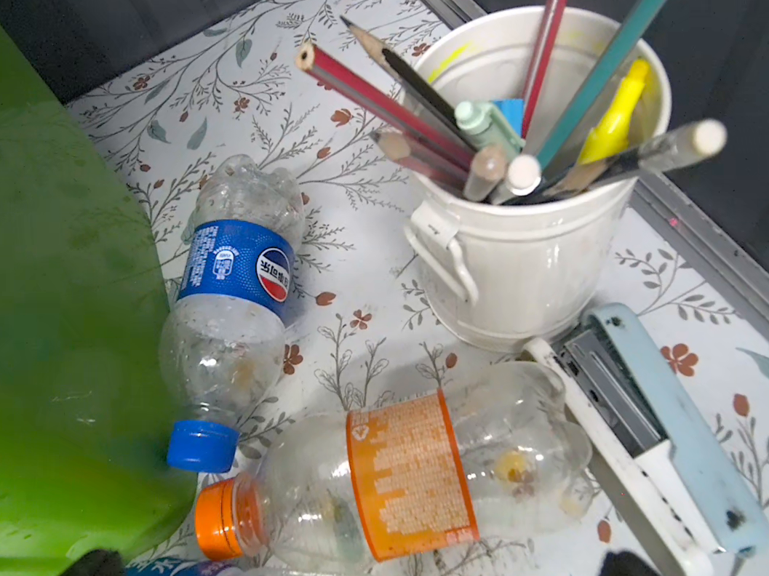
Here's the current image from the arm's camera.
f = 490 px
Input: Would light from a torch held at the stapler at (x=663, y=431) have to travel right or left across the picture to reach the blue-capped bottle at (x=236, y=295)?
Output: Left.
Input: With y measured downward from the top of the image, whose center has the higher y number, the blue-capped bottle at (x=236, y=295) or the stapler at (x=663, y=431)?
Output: The stapler.
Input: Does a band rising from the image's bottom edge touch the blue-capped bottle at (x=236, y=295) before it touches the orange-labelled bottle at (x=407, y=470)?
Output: No.
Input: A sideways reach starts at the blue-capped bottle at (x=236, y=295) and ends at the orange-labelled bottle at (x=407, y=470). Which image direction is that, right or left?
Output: Right.
